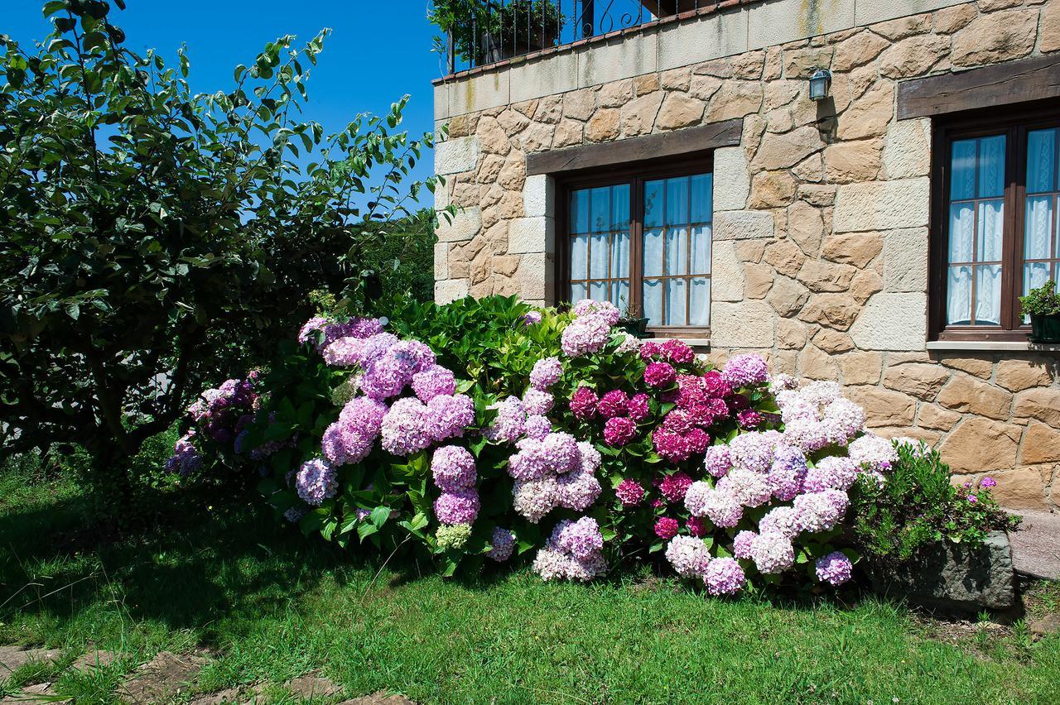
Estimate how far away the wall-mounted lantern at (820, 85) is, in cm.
452.7
